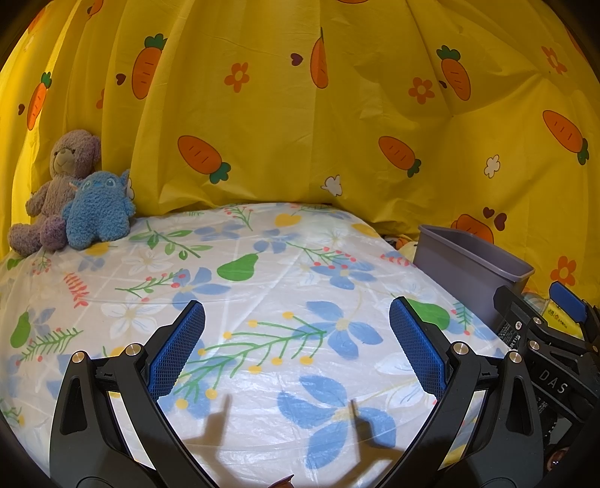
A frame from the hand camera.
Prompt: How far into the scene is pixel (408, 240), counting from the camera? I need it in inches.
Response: 26.2 inches

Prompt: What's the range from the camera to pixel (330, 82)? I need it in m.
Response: 0.465 meters

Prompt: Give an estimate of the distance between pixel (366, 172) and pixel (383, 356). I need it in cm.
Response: 52.4 centimeters

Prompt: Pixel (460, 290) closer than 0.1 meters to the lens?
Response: No

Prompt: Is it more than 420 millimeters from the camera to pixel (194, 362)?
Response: No

